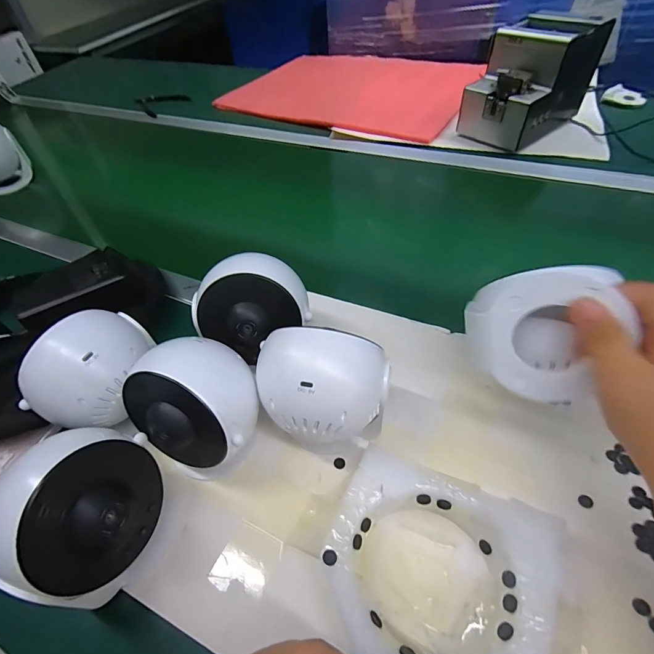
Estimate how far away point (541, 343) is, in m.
0.236
